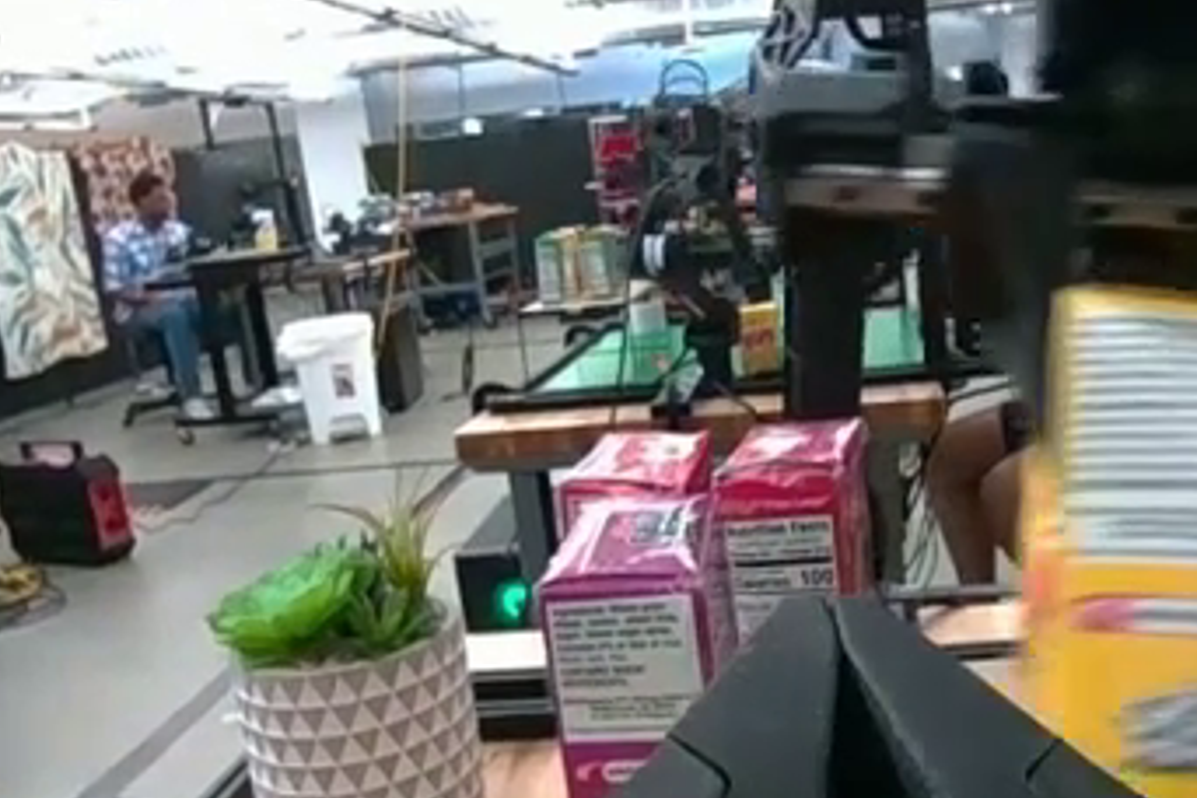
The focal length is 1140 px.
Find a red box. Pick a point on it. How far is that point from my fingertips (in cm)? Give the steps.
Where the fingertips would meet: at (839, 652), depth ≈ 11.0 cm
Red box: at (645, 463), depth ≈ 39.5 cm
Forward = object depth - fingertip depth = 39.5 - 11.0 = 28.5 cm
Right of the fingertips ≈ -4.1 cm
Down from the fingertips ≈ -1.6 cm
Straight-line distance = √(forward² + right² + down²) = √(28.5² + (-4.1)² + (-1.6)²) = 28.8 cm
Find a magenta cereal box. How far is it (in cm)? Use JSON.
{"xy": [638, 614], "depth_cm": 28.5}
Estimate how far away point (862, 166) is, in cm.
27.1
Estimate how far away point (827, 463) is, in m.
0.377
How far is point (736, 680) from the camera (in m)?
0.085
